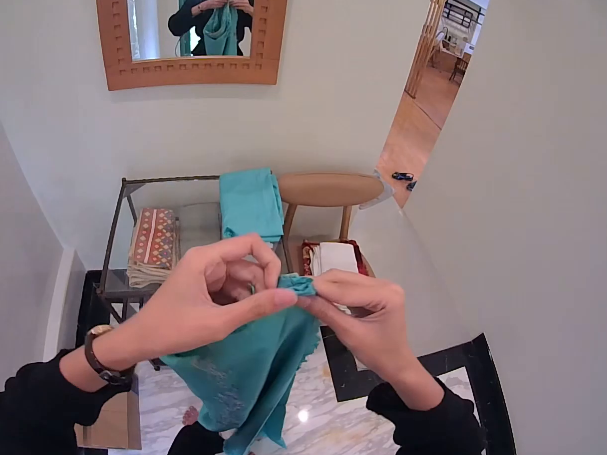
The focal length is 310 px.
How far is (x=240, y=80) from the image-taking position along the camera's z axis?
88.2cm

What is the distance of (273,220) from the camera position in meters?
0.961

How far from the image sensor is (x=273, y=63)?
869mm

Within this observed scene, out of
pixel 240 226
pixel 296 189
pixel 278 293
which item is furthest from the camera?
pixel 296 189

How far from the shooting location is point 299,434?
4.190 ft

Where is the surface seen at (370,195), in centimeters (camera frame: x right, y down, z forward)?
(28.5, -13.4, 127.9)

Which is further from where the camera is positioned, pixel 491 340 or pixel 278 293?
pixel 491 340

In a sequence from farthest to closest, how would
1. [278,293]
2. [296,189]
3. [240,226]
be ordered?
[296,189]
[240,226]
[278,293]

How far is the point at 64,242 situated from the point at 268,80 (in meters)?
1.331

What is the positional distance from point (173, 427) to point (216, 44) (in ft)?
6.604

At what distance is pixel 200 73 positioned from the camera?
827 mm

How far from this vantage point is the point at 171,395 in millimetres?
1275

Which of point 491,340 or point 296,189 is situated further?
point 491,340

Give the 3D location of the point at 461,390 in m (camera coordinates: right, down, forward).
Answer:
(1.042, 0.985, 1.562)

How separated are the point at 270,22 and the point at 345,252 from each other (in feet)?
2.988

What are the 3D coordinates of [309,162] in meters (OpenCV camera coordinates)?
(0.025, -0.241, 1.133)

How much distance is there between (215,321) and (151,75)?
0.893m

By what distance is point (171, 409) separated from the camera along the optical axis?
1207 millimetres

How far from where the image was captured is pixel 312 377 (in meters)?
1.481

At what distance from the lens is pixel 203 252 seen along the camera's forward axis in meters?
0.206

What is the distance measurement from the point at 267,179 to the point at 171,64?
1.707ft

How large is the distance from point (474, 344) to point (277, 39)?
2149mm

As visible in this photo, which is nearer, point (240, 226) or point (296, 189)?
point (240, 226)
